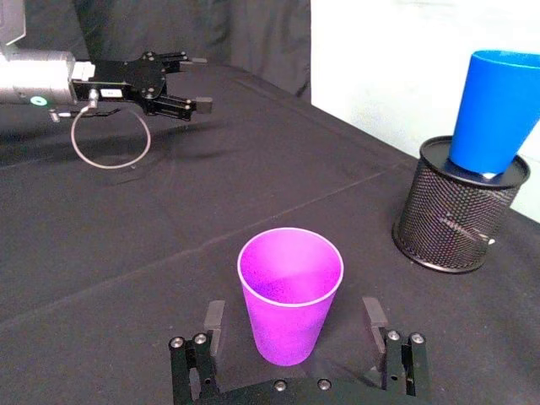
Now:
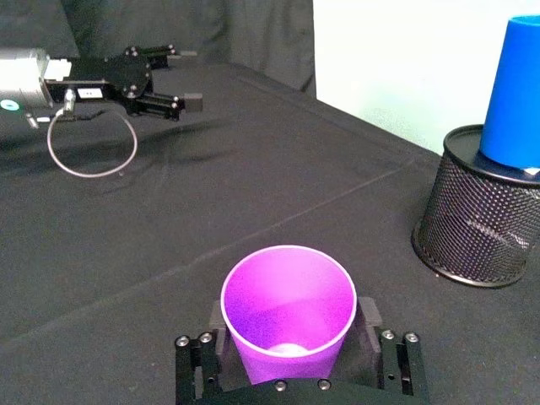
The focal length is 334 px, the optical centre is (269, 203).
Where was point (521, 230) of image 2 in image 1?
[482, 225]
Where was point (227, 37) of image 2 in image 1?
[229, 42]
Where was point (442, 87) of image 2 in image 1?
[428, 98]
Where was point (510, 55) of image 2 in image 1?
[472, 81]
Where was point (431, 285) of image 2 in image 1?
[406, 270]
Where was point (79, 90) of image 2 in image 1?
[102, 90]
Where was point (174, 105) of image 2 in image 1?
[187, 107]
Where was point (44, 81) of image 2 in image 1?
[71, 81]
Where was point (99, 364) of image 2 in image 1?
[125, 325]
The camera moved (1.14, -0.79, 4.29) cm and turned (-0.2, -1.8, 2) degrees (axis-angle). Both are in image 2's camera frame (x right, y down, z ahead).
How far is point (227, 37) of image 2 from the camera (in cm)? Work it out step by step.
Match in image 1: (229, 42)
Lens distortion: small
Corrected for the turn = (229, 42) rotated by (0.2, 1.8, -2) degrees = (234, 42)
Shift in x = 234 - 227 = 7 px, too small to triangulate
Depth ≈ 81.7 cm
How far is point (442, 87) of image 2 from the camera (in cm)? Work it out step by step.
Match in image 1: (428, 98)
Lens distortion: small
Corrected for the turn = (428, 98) rotated by (0.2, 1.8, -2) degrees = (437, 89)
Shift in x = 437 - 442 = -5 px, too small to triangulate
Depth ≈ 68.4 cm
